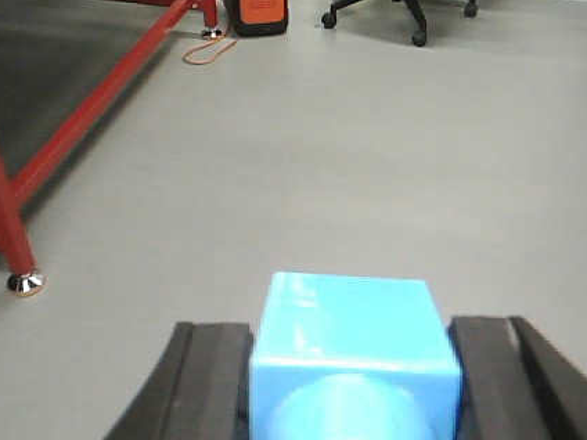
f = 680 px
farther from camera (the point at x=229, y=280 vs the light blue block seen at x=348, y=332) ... The point at x=229, y=280.
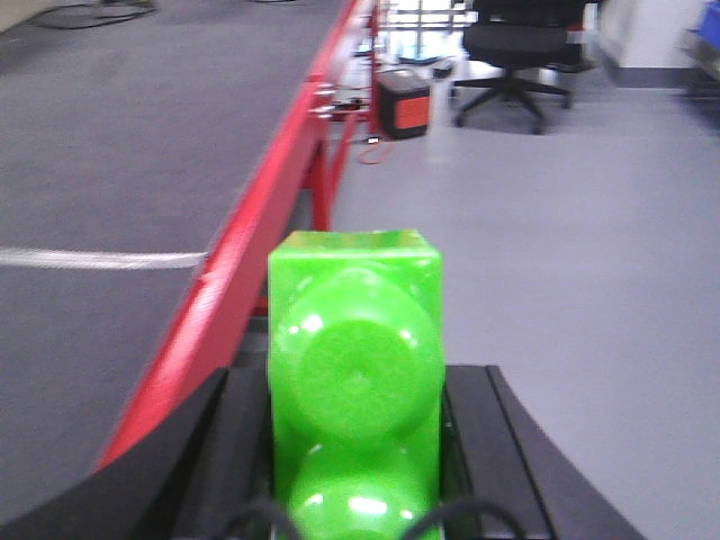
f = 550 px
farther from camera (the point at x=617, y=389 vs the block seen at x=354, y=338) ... The point at x=617, y=389.
